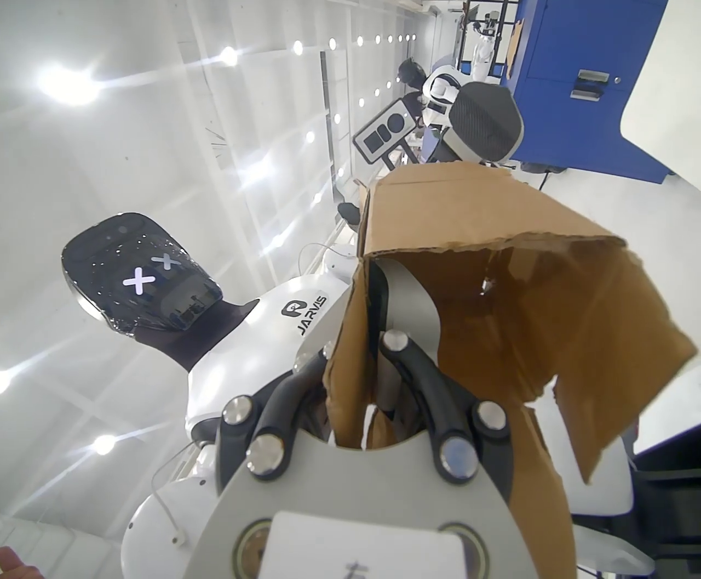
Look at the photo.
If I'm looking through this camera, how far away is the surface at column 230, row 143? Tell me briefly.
It's about 3.76 m away.
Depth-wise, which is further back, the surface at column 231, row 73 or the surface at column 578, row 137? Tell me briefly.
The surface at column 231, row 73, it's more distant.
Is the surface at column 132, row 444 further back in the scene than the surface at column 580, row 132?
Yes.
